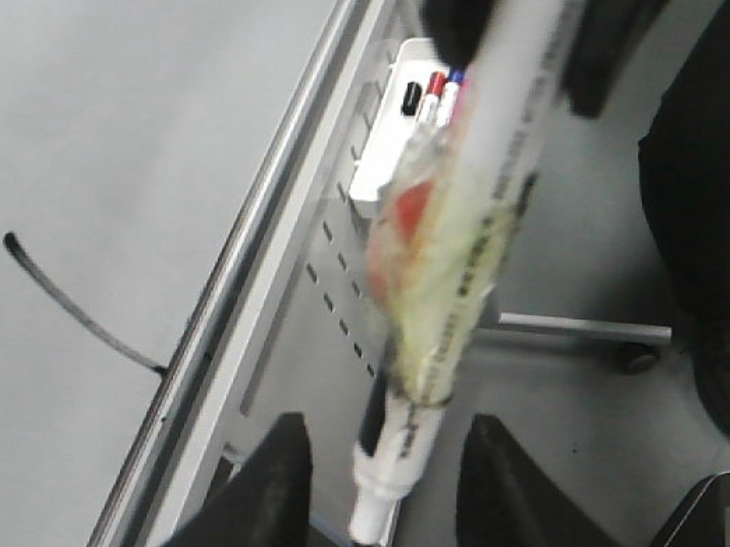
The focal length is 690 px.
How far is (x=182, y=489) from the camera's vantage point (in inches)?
15.00

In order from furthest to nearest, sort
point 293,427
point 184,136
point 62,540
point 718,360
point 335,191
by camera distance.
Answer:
point 718,360, point 335,191, point 184,136, point 62,540, point 293,427

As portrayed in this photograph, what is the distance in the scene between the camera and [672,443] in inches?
43.36

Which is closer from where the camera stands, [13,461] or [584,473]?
[13,461]

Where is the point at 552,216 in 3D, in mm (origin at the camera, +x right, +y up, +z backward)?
(378, 114, -1379)

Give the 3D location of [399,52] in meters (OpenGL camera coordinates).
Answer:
(0.034, 0.217, -0.675)

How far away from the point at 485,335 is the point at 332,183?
80.0cm

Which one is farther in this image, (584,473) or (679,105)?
(584,473)

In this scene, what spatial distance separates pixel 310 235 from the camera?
1.716ft

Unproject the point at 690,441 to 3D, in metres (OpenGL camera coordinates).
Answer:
(0.520, -0.269, -1.096)

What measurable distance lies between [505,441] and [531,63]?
0.054 meters

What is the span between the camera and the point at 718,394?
1.087 metres

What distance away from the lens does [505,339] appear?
1.274 metres

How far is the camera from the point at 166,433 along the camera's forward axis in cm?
36.1

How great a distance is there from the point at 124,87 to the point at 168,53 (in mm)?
37

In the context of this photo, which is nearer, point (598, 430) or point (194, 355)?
point (194, 355)

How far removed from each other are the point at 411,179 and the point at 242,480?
0.191 ft

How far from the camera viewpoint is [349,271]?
596mm

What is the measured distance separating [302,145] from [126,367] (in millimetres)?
217

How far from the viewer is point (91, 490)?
318 millimetres

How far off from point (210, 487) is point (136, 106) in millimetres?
221

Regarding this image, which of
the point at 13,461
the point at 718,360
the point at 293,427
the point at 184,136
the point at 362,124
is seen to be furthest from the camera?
the point at 718,360

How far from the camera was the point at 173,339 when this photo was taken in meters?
0.365
